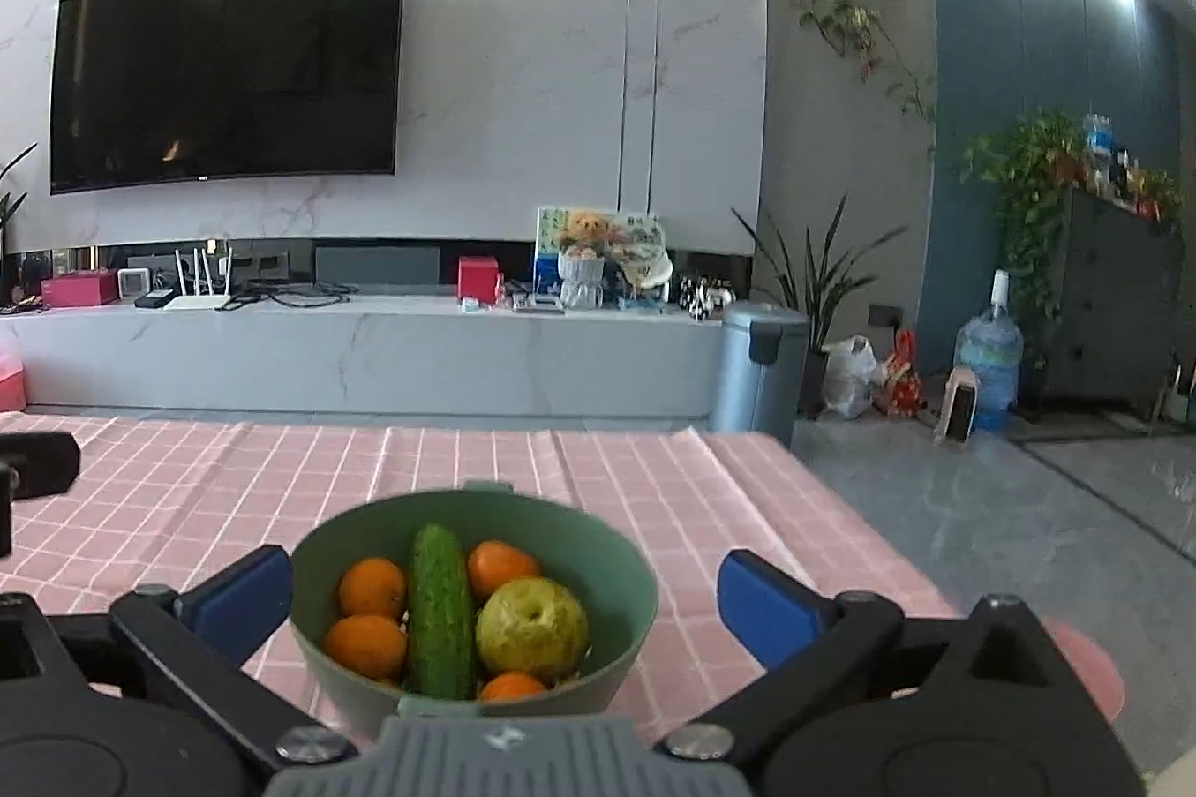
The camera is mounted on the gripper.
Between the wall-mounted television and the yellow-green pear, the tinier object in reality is the yellow-green pear.
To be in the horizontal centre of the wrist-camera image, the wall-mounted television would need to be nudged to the right.
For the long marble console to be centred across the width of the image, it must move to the right.
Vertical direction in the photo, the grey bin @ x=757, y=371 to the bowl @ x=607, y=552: down.
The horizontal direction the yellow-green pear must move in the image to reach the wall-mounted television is left.
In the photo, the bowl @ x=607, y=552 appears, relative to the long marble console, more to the right.
